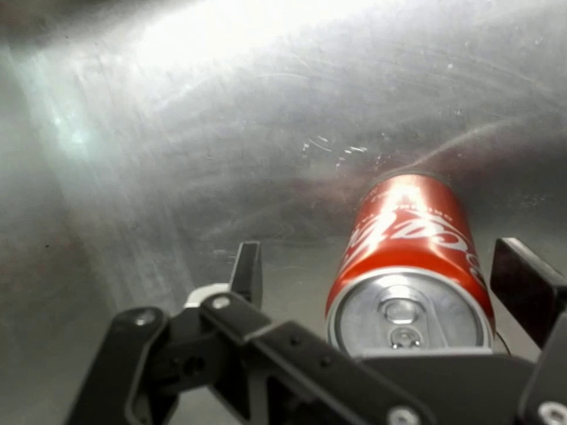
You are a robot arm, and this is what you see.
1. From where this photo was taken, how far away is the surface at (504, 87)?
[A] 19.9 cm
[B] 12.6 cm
[A]
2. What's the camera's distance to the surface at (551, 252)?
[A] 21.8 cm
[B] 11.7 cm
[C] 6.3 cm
[A]
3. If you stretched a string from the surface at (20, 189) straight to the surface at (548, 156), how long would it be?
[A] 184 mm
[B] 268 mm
[B]
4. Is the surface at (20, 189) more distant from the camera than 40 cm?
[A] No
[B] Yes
[A]
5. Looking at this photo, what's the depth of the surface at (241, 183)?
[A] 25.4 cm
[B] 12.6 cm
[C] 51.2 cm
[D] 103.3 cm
[A]
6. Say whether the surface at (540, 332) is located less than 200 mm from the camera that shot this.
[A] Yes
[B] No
[A]
